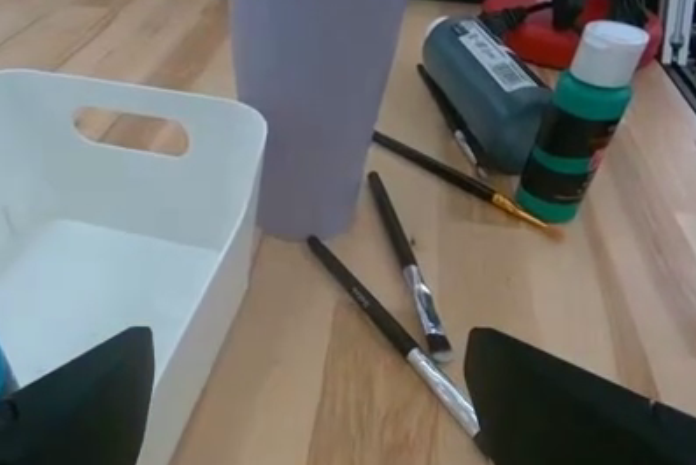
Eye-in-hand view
Q: Are the gripper fingertips closer than 10 inches to the white bin at pixel (144, 241)? Write 1 for yes and 0 for no.
A: 1
